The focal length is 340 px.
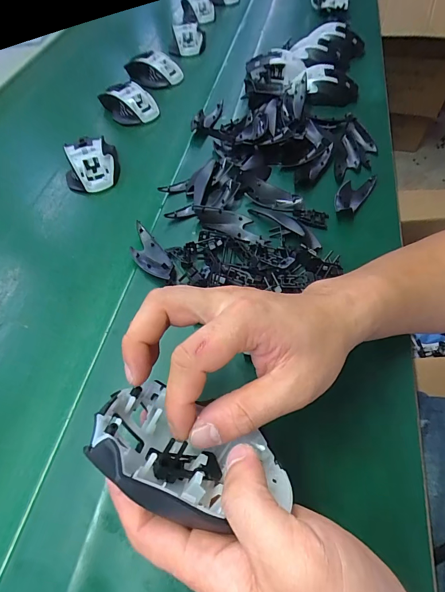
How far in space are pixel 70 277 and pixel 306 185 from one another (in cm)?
31.4

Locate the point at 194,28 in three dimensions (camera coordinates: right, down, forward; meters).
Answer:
(-0.053, -0.506, 0.649)

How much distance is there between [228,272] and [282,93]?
357mm

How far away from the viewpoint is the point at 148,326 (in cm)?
20.3

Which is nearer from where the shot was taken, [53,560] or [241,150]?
[53,560]

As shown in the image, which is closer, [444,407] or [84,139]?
[444,407]

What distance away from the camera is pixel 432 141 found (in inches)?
56.99

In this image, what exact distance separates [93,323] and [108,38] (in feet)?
3.245

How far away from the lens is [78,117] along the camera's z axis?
3.898 feet

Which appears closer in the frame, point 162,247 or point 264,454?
point 264,454

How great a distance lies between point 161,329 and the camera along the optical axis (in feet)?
0.675

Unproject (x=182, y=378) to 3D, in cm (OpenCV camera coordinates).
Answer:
(-2.1, 4.4, 18.5)

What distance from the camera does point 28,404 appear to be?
0.316m

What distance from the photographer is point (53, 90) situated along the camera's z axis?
3.691ft

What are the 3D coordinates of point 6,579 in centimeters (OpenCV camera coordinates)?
(-15.3, 20.1, 24.3)

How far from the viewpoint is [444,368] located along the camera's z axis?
2.031 ft

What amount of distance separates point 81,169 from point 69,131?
94.8cm

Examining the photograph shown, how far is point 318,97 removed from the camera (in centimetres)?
54.6

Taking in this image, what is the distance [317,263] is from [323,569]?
28.3cm

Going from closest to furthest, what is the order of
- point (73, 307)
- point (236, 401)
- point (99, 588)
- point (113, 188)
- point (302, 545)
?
1. point (302, 545)
2. point (236, 401)
3. point (99, 588)
4. point (73, 307)
5. point (113, 188)

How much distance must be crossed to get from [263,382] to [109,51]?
1159 mm

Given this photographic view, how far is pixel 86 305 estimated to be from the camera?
37.5 centimetres

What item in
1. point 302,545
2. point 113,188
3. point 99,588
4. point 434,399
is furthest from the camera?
point 113,188
